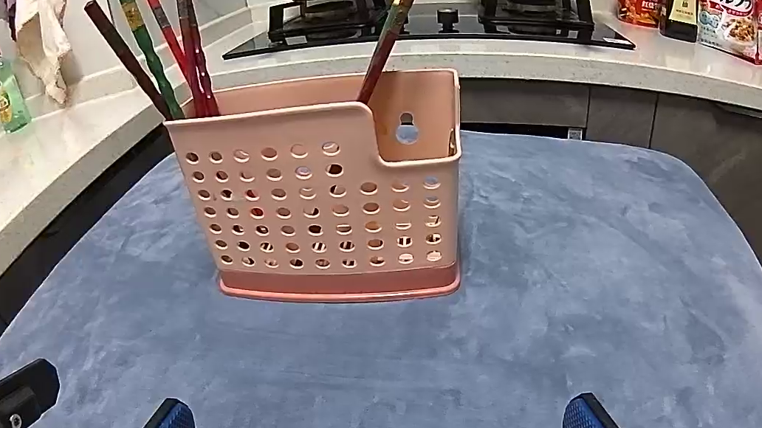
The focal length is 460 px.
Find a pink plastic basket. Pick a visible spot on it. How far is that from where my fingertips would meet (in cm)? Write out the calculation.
Where the fingertips would meet: pixel (384, 402), depth ~ 12.9 cm
Pink plastic basket: pixel (330, 194), depth ~ 27.7 cm
Ahead = object depth - fingertip depth = 27.7 - 12.9 = 14.8 cm
Right of the fingertips ~ -3.2 cm
Down from the fingertips ~ -8.7 cm
Total distance = sqrt(ahead**2 + right**2 + down**2) = sqrt(14.8**2 + (-3.2)**2 + (-8.7)**2) = 17.5 cm
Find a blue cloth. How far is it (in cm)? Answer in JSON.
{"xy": [452, 393], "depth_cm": 26.3}
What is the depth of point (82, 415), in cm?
26.3
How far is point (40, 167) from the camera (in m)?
0.499
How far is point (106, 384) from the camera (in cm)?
28.3
